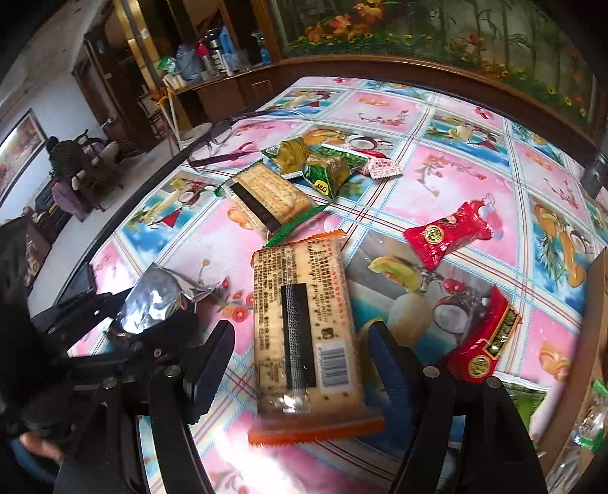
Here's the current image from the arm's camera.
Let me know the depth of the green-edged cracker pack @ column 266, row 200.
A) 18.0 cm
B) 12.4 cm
A
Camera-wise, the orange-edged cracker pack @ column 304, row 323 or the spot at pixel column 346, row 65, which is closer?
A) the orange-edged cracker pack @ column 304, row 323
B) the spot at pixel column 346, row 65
A
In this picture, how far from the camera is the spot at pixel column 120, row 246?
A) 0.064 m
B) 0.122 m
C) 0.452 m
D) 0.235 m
D
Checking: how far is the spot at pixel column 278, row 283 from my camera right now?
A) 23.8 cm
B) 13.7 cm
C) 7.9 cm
B
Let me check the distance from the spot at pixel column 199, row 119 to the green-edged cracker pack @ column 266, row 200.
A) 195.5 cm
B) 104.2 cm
A
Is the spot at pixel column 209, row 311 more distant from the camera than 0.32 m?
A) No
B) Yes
A
